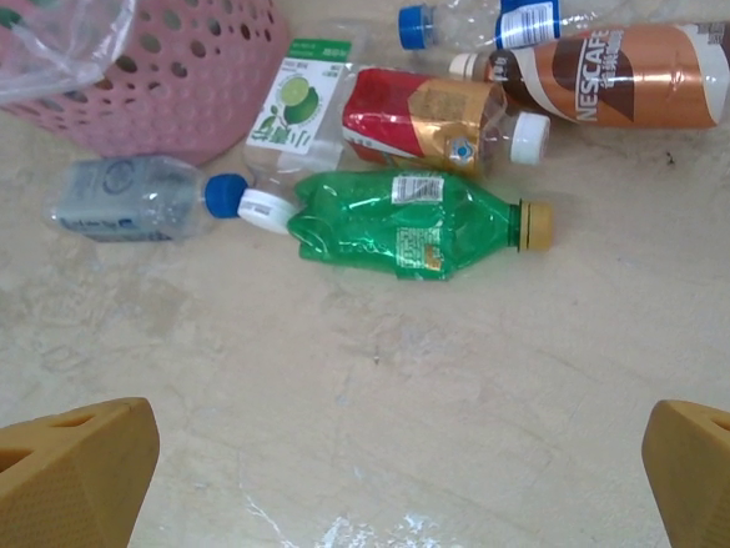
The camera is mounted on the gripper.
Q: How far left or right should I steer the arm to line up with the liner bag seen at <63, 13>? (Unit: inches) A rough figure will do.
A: Best guess: 7 inches left.
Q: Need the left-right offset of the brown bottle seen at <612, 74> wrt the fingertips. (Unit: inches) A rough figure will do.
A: Roughly 5 inches right for the brown bottle seen at <612, 74>.
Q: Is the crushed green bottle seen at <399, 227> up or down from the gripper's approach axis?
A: To aim directly at the crushed green bottle seen at <399, 227>, the end effector must shift, in its own frame, down.
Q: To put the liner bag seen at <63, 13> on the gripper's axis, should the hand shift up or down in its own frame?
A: To aim directly at the liner bag seen at <63, 13>, the end effector must shift, in its own frame, up.
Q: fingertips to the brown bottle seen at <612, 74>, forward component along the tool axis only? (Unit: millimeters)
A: Roughly 215 millimeters.
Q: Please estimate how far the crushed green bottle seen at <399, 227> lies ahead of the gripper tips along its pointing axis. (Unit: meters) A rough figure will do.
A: 0.21 meters ahead.
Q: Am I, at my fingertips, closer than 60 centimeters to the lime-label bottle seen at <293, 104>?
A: Yes.
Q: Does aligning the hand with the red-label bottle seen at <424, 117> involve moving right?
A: Yes.
